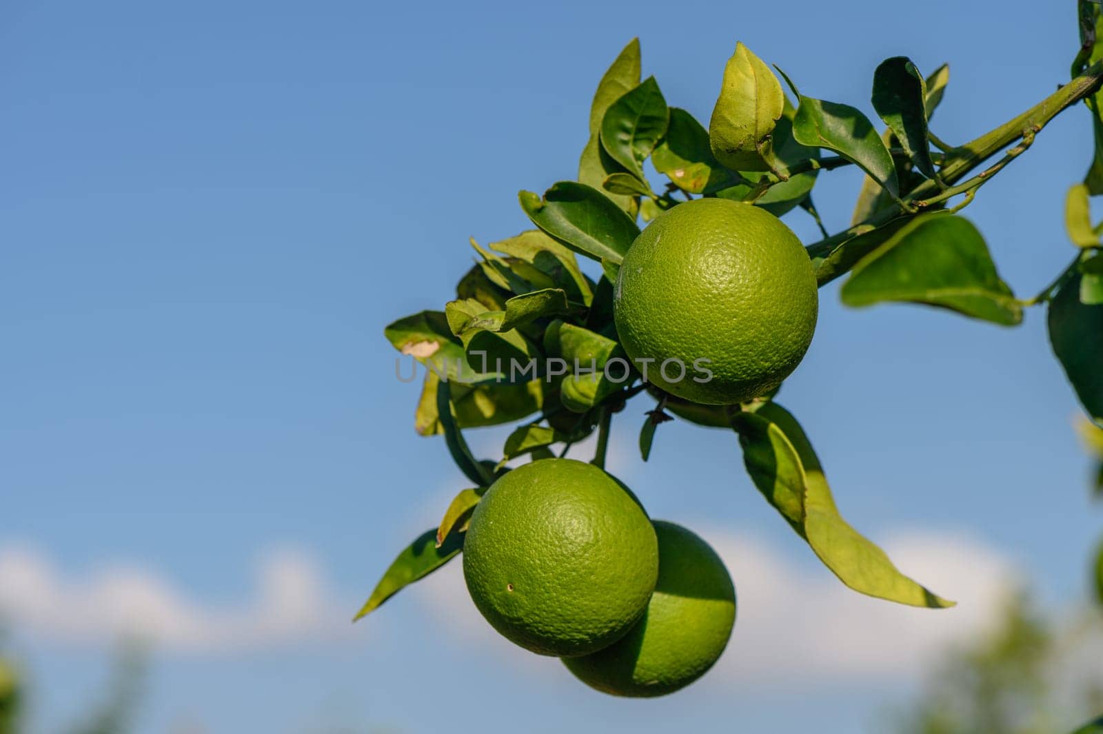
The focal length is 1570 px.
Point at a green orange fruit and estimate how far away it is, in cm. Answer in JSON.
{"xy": [715, 302], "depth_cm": 52.2}
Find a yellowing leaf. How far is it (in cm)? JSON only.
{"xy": [746, 112], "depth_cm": 53.8}
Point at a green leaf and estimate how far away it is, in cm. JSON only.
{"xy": [816, 506], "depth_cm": 59.4}
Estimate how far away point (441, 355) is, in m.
0.63
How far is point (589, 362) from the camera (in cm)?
57.7
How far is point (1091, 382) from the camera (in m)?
0.48
